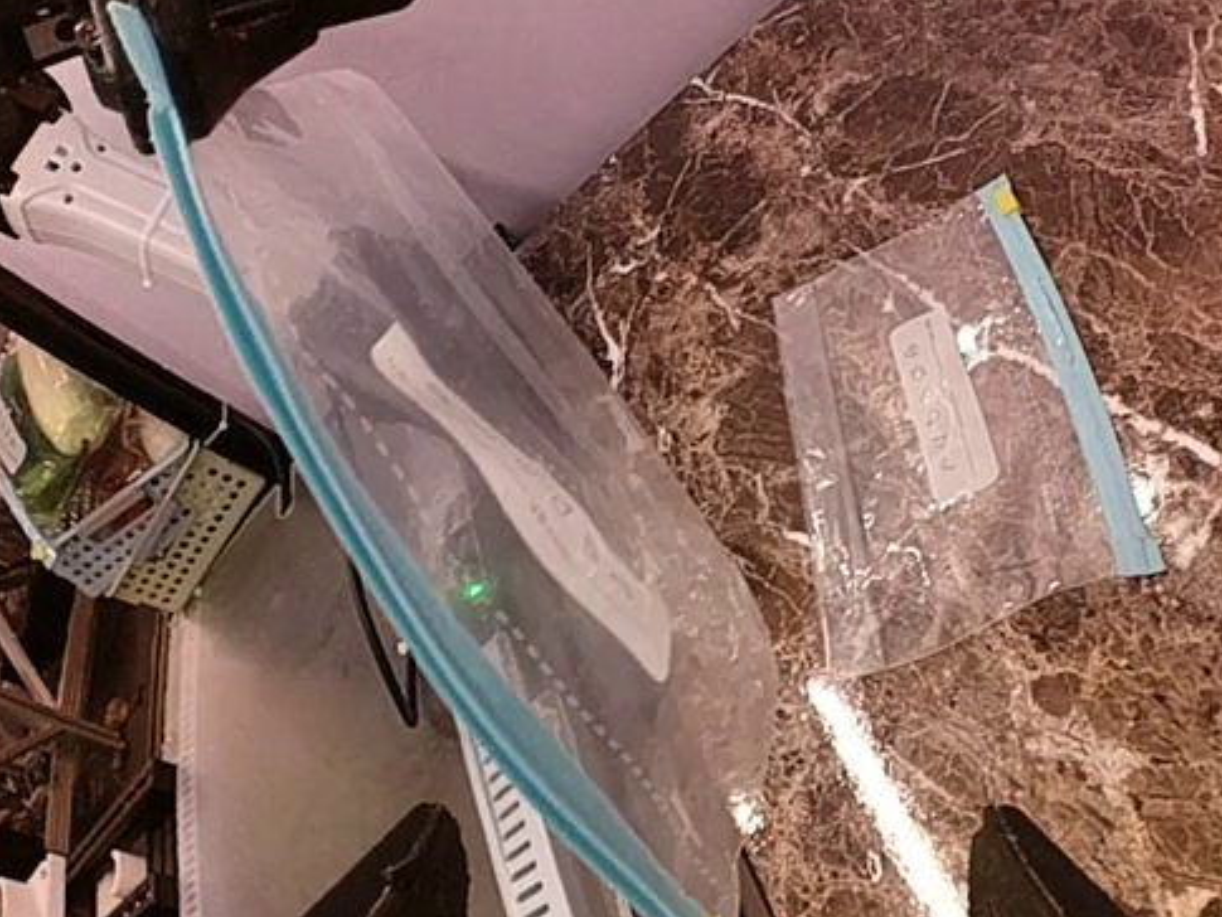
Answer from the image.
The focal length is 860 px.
[request] Width of the white label near (943,404) please. Answer in centimetres. Leave out the unit.
[reply] 3
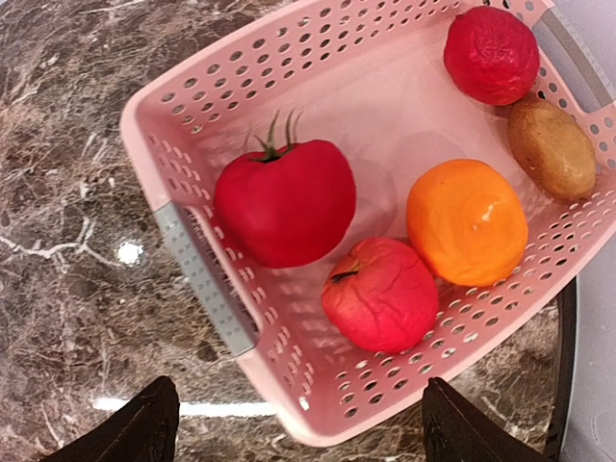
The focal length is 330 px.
[request] Width of the tomato near (285,201) please. Answer in centimetres. Leave out the unit.
[reply] 7
